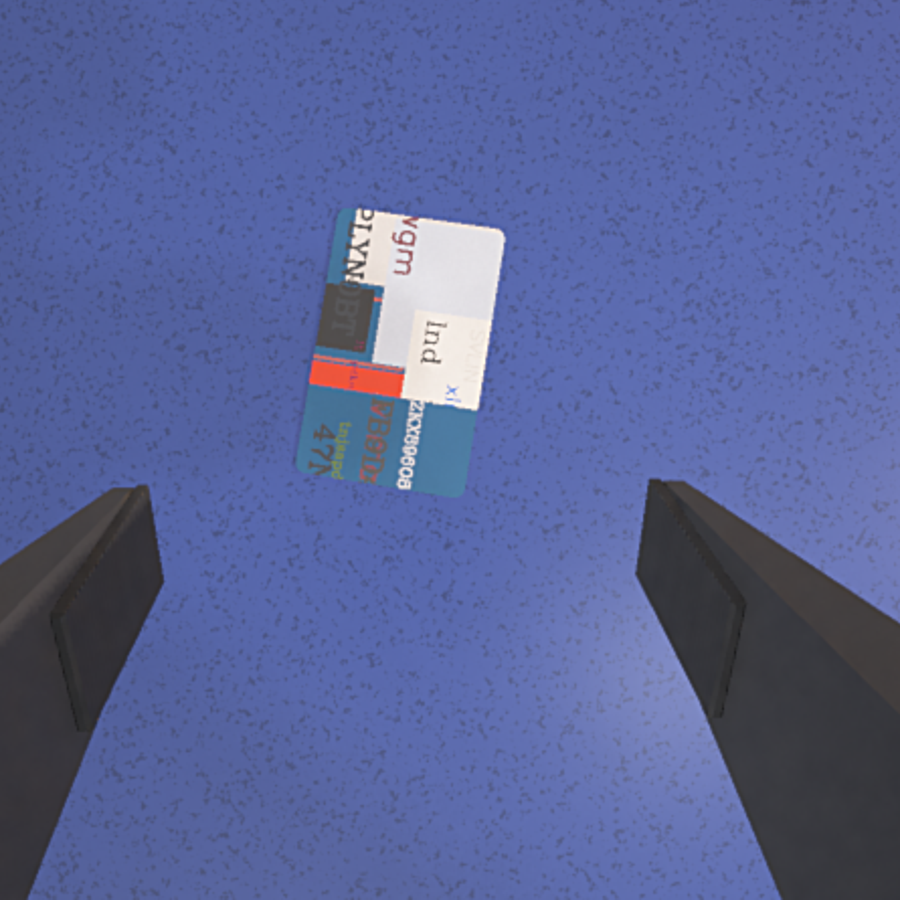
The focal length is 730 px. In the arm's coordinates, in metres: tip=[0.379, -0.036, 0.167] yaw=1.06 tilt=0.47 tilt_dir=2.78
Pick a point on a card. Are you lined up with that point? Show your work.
Card: at (401, 352)
Where the gripper would land: (428, 492)
Gap right in the picture ≈ -0.008 m
Gap up in the picture ≈ 0.043 m
Picture right, in the arm's axes = (cos(yaw), sin(yaw)) = (cos(1.06), sin(1.06)) = (0.489, 0.872)
Picture up, in the arm's axes = (-sin(yaw), cos(yaw)) = (-0.872, 0.489)
Move = gap right · picture right + gap up · picture up = -0.008 · (0.489, 0.872) + 0.043 · (-0.872, 0.489) = (-0.041, 0.014) m
New position = tip + move = (0.379, -0.036) + (-0.041, 0.014) = (0.338, -0.022) m
Distance to move = √((-0.041)² + 0.014²) = 0.043 m
Lined up (within 0.02 m)? 0.043 ≥ 0.02, so no
